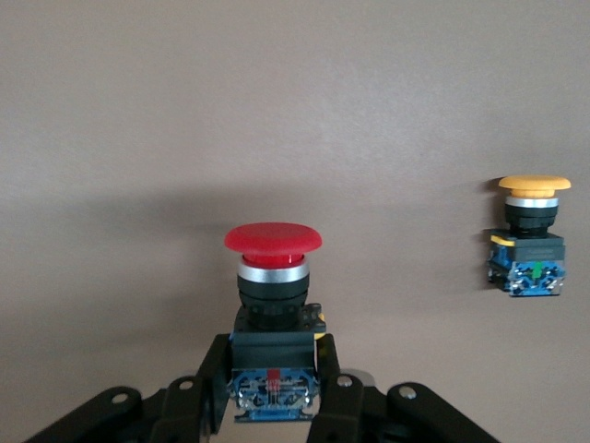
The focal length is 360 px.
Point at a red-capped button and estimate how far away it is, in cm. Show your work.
Position in the image: (269, 245)
Endpoints: (226, 245), (320, 245)
Size in pixels = 320 - 226 = 94 px
Real size ~ 3.6 cm
Depth = focal length * real size / size in pixels = 360 * 3.6 / 94 = 13.8 cm
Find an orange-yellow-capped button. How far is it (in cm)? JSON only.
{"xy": [527, 186], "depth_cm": 21.9}
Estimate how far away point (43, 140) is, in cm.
23.5
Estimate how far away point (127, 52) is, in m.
0.227
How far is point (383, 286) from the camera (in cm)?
25.6
